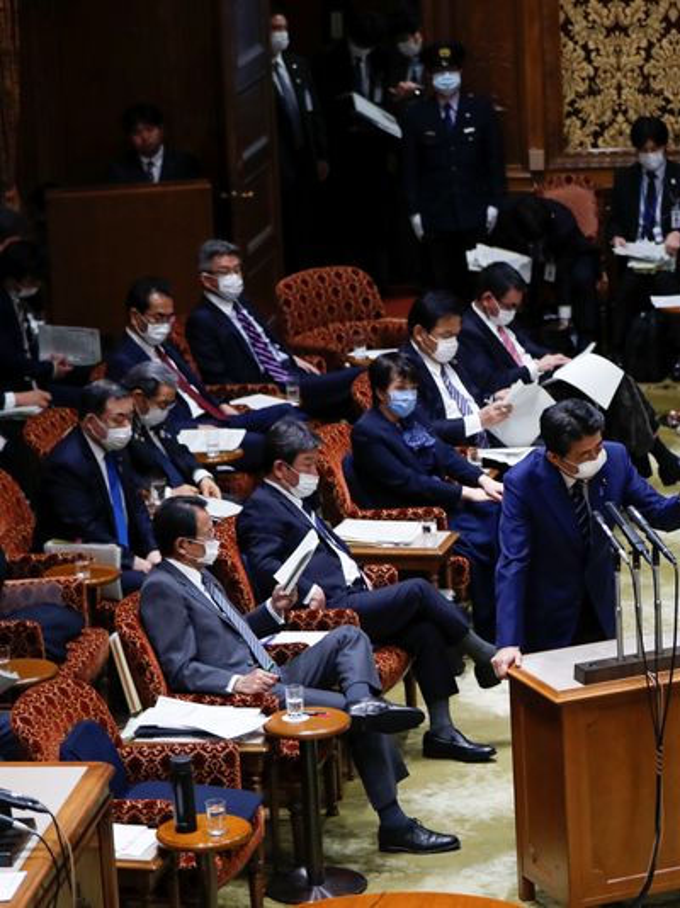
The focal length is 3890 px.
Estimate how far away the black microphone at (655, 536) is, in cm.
1016.4
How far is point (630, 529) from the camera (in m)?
10.320
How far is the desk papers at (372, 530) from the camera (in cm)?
1461.7
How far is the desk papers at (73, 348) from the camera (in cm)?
1759.4
